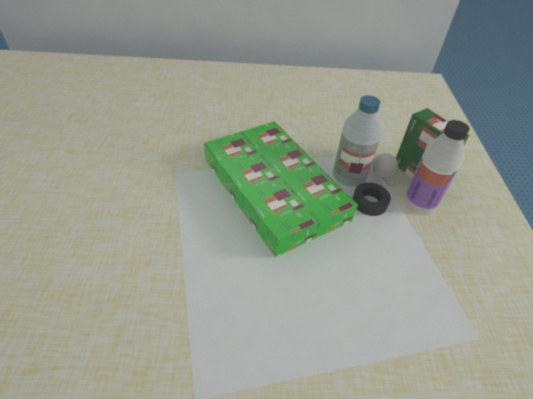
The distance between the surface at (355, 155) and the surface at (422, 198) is 12.4 cm.
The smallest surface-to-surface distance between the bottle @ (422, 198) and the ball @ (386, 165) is 3.7 cm.
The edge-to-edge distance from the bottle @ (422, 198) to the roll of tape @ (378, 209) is 2.9 cm.
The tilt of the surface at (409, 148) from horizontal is 90°.
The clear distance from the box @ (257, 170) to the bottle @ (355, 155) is 3.6 cm.
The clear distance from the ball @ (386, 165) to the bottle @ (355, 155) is 0.6 cm.
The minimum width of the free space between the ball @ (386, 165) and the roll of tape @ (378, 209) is 2.9 cm.
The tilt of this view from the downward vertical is 44°.
